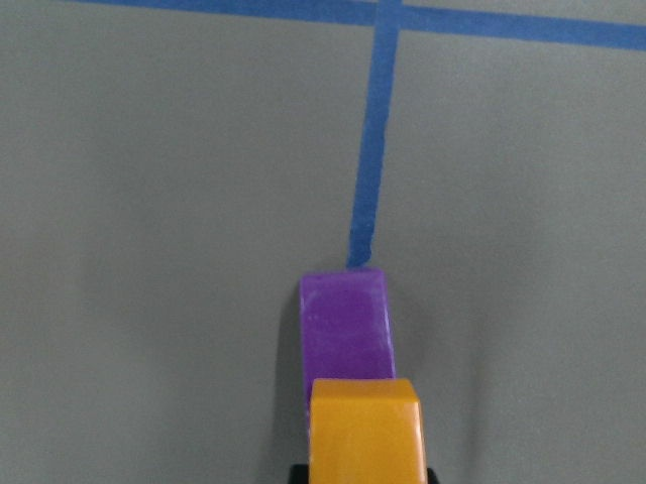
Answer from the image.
What distance separates the surface at [163, 378] from the camera? Round it.

20 centimeters.

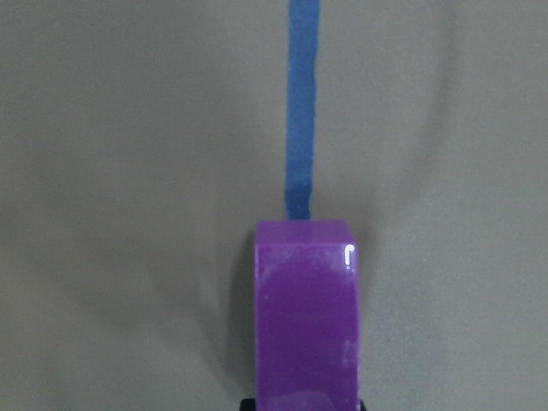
What distance separates the surface at [249, 241] from the camera? Round it.

15 centimeters.

